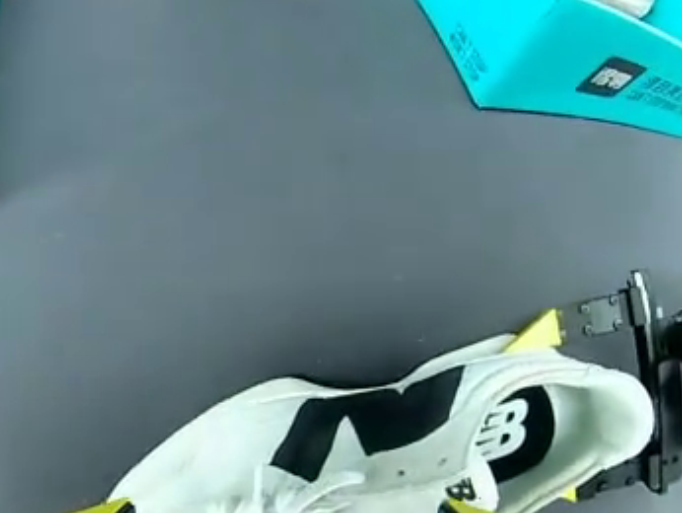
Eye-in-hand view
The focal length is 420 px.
Q: The surface at (44,60) and the surface at (379,433): which of them is farther from the lens? Tell me briefly.
A: the surface at (44,60)
Q: Distance from camera: which is greater, the surface at (77,200) or the surface at (68,399)? Tell me briefly.
A: The surface at (77,200) is deeper.
Q: Please tell me the depth of the surface at (407,202) as seen from the camera. [inches] Tell me briefly.
A: It's 11.1 inches away.
Q: How far into the scene is the surface at (456,312), counting from the camera (inches)? Tell me briefly.
A: It's about 10.5 inches away.
Q: is the surface at (217,186) further away than 6 inches from cam
A: yep
Q: Find the distance between the surface at (456,312) and the surface at (44,60). [inches] Tell me briefly.
A: Approximately 15.6 inches.
